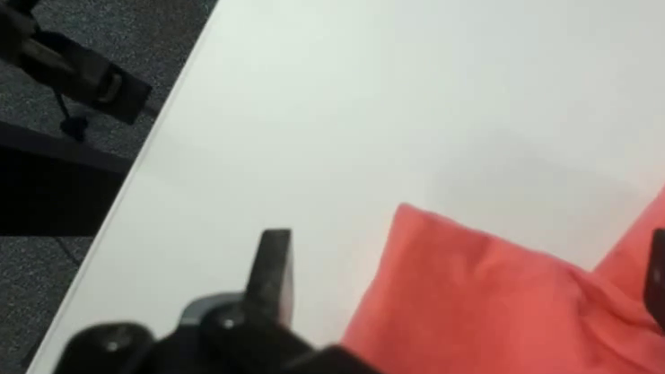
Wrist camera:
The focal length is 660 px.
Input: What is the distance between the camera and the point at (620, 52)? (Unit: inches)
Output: 9.3
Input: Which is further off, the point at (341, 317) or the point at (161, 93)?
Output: point at (161, 93)
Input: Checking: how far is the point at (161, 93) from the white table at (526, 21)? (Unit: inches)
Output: 33.2
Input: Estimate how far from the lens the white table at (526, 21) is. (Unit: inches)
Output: 9.5
